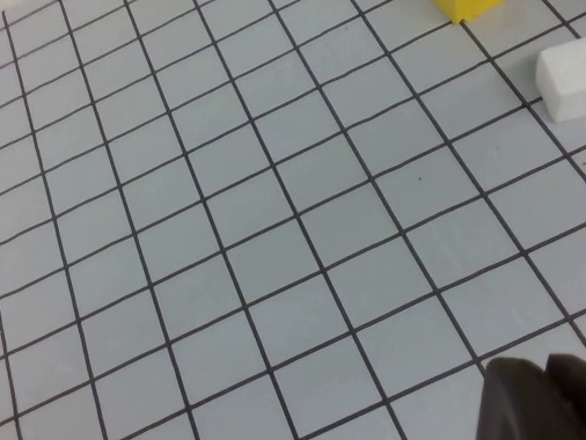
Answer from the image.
Query: Is the spot at pixel x=544, y=328 more in the foreground than the spot at pixel x=45, y=117?
Result: yes
Query: Is it the spot at pixel x=354, y=423 or the spot at pixel x=511, y=117 that's closer to the camera?
Result: Between the spot at pixel x=511, y=117 and the spot at pixel x=354, y=423, the nearer to the camera turns out to be the spot at pixel x=354, y=423.
Query: Check: the spot at pixel x=132, y=140 nearer than 900 millimeters to camera?
Result: yes
Query: Let me check the distance from the spot at pixel x=511, y=117 to the spot at pixel x=45, y=117.
Result: distance from the spot at pixel x=511, y=117 to the spot at pixel x=45, y=117 is roughly 322 millimeters
Query: Find the distance between the spot at pixel x=99, y=137 and the camera.
Result: Seen from the camera, the spot at pixel x=99, y=137 lies at a depth of 488 millimeters.
Query: Tell me if the spot at pixel x=20, y=319 is nearer to the camera than 700 millimeters.
Result: yes
Query: Judging from the image, how far is the spot at pixel x=20, y=319 from the spot at pixel x=354, y=423?
Result: The distance from the spot at pixel x=20, y=319 to the spot at pixel x=354, y=423 is 218 millimeters.
